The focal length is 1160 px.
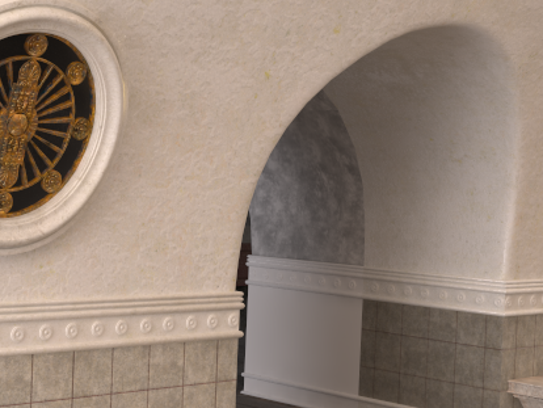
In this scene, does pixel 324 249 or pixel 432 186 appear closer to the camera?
pixel 432 186

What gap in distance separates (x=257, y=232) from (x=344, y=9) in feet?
13.5

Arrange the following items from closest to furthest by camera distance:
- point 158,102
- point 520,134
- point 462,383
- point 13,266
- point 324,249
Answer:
point 13,266, point 158,102, point 520,134, point 462,383, point 324,249

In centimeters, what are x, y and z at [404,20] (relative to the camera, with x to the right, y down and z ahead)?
(75, -105, 677)

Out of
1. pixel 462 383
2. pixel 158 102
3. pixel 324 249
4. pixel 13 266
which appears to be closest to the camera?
pixel 13 266

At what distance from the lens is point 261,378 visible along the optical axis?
33.3 ft

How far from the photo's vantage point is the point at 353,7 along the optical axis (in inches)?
253

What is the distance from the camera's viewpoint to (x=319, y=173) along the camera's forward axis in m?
9.66

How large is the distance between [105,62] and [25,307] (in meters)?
1.24

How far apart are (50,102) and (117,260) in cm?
98

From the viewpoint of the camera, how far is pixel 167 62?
577 centimetres

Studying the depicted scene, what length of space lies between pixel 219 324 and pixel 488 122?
9.32 ft

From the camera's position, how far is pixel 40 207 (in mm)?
5494

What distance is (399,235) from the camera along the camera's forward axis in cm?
919

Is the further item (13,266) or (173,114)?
(173,114)

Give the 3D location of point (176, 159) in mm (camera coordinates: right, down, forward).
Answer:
(-499, -233, 6073)

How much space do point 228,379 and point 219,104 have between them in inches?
61.9

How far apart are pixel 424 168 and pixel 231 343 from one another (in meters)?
2.92

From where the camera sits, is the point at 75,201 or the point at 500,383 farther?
the point at 500,383

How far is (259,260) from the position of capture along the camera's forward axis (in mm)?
10214

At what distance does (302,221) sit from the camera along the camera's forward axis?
989 centimetres

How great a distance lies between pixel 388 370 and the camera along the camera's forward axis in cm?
924

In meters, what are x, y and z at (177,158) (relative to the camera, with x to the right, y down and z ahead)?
(-0.49, -0.24, 6.08)
